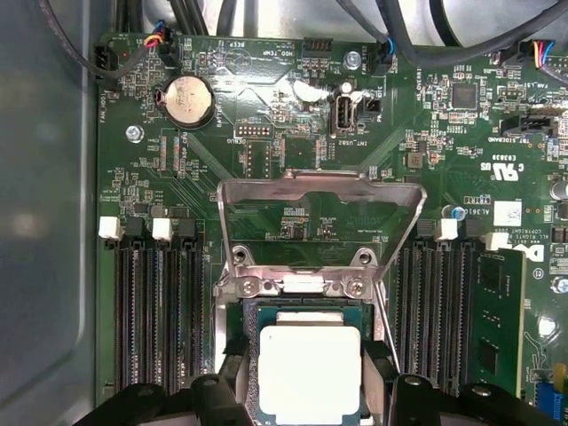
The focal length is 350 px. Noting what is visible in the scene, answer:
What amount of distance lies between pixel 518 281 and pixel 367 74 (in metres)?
0.11

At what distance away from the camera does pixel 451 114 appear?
0.528ft

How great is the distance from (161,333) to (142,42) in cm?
12.9

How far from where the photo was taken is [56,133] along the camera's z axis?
5.07 inches

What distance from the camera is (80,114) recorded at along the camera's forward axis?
5.70 inches

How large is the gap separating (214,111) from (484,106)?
124 millimetres

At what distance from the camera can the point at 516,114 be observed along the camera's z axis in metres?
0.16

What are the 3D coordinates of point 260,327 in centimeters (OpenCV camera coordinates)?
(-1.0, 4.7, 14.9)

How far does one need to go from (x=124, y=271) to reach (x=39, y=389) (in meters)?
0.05

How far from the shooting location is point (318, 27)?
0.17 meters

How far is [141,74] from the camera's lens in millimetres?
154

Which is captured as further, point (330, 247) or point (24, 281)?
point (330, 247)

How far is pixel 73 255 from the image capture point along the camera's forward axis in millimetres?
142

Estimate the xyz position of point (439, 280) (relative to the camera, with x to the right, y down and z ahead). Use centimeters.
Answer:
(7.1, 2.8, 15.8)

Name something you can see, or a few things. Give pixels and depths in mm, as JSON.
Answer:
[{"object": "open socket", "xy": [309, 283], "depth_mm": 154}, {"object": "cpu", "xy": [309, 373], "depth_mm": 142}]

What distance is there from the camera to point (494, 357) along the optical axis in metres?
0.14

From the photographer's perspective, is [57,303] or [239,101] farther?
[239,101]

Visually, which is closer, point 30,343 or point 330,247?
point 30,343
